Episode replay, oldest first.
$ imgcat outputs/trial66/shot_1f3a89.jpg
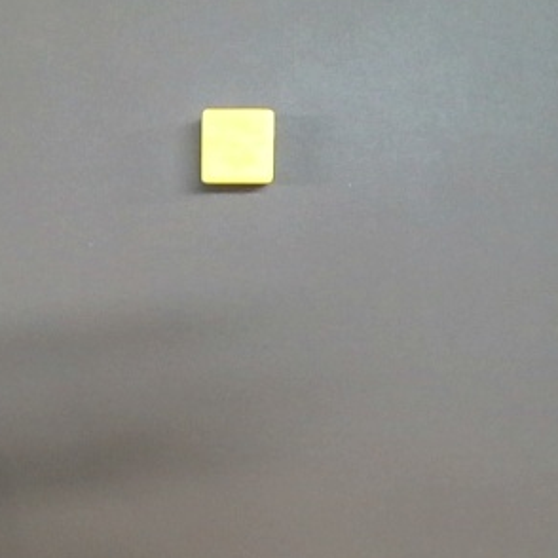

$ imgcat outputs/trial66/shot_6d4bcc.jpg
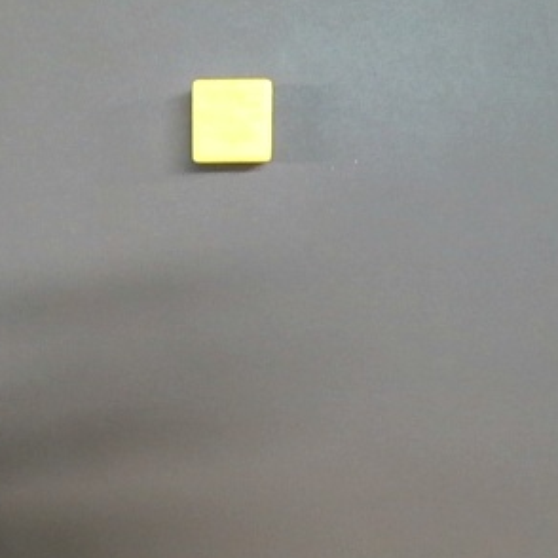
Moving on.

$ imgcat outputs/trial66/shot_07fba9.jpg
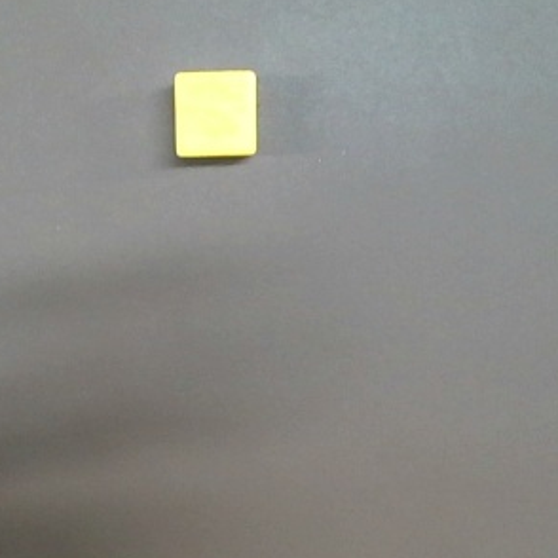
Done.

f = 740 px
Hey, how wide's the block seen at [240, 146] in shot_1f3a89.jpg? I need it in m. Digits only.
0.054
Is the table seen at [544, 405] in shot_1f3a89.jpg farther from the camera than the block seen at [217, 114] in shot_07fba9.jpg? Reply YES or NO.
YES
